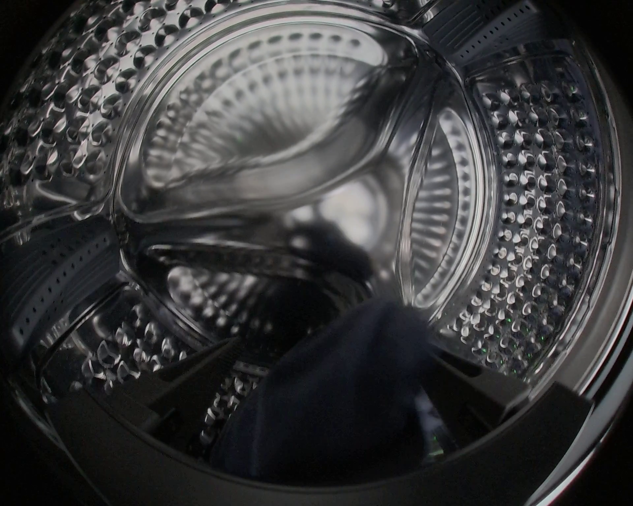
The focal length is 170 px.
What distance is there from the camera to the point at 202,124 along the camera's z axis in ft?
0.366

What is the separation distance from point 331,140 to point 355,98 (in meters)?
0.052

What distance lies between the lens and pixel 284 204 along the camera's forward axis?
133mm

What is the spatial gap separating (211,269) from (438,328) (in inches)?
13.82

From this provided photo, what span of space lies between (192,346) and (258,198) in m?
0.212

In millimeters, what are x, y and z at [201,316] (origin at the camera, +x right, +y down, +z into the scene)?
(-151, 85, 190)

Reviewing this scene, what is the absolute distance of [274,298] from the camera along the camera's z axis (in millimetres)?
181

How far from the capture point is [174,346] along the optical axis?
0.158 metres

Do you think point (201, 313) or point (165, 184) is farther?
point (201, 313)

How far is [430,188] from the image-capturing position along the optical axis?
15.4cm

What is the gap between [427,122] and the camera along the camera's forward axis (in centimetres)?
12.8

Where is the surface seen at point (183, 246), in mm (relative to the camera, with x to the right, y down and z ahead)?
(-133, -6, 145)

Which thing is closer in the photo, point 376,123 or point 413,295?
point 376,123

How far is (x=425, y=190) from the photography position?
152 mm

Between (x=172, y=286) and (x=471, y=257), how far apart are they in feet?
1.414

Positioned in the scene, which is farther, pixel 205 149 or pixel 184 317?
pixel 184 317

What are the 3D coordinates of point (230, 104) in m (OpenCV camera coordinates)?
(-0.073, -0.127, 0.107)

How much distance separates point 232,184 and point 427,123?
0.650 feet

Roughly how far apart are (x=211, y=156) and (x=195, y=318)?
0.197 m

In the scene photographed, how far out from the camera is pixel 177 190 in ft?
0.405

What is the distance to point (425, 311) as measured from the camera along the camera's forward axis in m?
0.241
